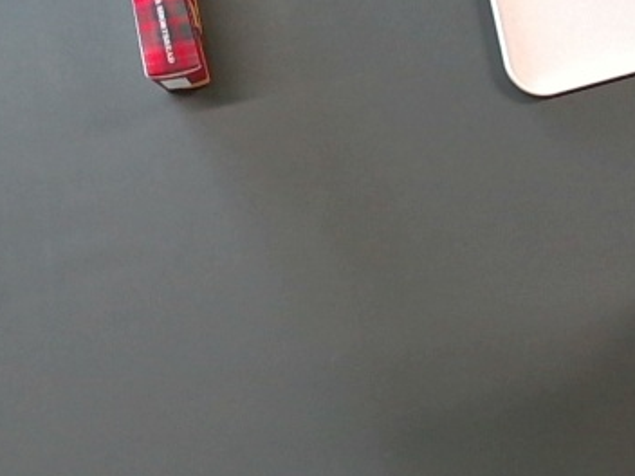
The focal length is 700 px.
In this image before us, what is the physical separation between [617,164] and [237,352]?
37.1cm

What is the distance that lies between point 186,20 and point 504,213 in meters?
0.317

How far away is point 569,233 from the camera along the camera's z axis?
2.087 feet

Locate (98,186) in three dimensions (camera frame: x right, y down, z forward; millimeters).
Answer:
(-193, -45, 603)

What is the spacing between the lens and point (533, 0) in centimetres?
61.6

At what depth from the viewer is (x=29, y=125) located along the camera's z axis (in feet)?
1.947

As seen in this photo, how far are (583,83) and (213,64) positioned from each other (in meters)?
0.317

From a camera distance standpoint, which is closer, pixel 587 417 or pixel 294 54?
pixel 294 54

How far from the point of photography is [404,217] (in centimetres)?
62.5

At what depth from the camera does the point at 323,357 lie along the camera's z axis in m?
0.630

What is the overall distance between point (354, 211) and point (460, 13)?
0.623 feet

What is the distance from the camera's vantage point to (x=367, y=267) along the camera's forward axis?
626 millimetres

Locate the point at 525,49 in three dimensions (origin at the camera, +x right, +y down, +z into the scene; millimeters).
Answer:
(175, -160, 619)

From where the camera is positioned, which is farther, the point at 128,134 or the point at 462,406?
the point at 462,406

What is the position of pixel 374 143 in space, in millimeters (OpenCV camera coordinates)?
(48, -81, 617)

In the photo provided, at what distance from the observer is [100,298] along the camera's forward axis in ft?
2.005

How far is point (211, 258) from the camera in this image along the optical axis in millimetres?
615

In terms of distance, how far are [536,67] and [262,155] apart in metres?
0.246

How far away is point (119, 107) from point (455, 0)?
30.0 centimetres

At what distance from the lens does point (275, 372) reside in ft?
2.061

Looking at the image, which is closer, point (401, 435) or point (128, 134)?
point (128, 134)
